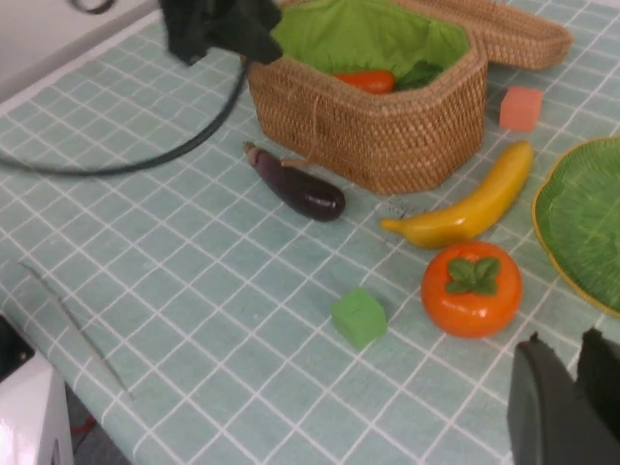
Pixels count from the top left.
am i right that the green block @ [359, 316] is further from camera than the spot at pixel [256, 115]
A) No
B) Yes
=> A)
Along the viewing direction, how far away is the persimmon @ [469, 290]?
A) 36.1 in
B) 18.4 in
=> B)
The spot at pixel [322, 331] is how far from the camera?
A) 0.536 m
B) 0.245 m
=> A)
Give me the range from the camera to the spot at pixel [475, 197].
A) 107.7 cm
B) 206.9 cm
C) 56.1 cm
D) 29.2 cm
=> C)
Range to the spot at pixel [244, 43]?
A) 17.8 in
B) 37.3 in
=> A)
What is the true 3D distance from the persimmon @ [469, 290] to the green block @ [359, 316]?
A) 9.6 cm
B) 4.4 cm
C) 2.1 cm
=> A)
